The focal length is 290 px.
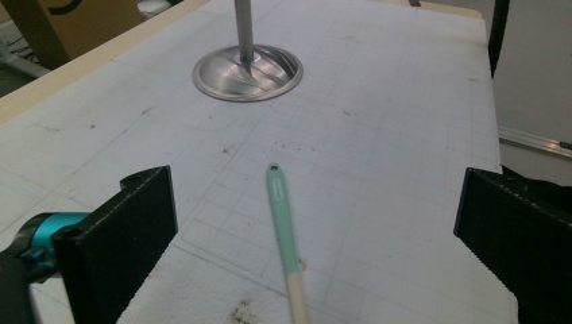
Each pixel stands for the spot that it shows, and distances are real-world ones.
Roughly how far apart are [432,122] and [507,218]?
286 millimetres

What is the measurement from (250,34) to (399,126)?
211 millimetres

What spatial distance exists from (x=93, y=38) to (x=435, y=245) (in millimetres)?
1817

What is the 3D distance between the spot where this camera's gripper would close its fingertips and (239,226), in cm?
14.1

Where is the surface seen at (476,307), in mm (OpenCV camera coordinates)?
(130, 99, 198)

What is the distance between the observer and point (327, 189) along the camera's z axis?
0.264m

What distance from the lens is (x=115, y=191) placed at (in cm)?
26.0

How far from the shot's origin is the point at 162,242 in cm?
8.8

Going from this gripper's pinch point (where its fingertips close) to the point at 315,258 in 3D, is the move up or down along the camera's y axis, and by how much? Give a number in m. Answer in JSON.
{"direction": "down", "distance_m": 0.065}

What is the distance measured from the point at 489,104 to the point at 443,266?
0.793 feet

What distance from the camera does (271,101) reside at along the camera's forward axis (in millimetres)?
353

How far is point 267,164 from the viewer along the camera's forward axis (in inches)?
11.20

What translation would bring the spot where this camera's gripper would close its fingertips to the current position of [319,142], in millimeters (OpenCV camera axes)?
(25, -28, 192)

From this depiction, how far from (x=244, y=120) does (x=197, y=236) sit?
14.5cm

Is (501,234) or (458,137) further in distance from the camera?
(458,137)

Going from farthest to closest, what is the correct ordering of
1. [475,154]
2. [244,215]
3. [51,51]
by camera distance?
[51,51] > [475,154] > [244,215]

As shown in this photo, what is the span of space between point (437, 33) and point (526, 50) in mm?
795

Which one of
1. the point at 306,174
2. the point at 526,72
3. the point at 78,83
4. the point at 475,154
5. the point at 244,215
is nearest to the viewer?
the point at 244,215

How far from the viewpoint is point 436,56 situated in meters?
0.436

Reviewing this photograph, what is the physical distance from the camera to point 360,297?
202mm

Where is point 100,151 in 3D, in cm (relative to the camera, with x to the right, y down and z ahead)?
(-18.7, -1.0, 29.3)

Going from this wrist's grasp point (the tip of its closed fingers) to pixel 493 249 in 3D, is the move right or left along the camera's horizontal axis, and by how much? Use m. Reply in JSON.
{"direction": "right", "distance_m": 0.046}

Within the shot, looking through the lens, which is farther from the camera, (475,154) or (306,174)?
(475,154)

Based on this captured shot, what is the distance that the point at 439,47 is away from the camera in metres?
0.454

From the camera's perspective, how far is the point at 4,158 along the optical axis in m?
0.285

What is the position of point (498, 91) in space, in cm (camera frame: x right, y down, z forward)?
(83.1, -27.7, 113.7)

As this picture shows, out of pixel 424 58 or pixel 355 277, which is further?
pixel 424 58
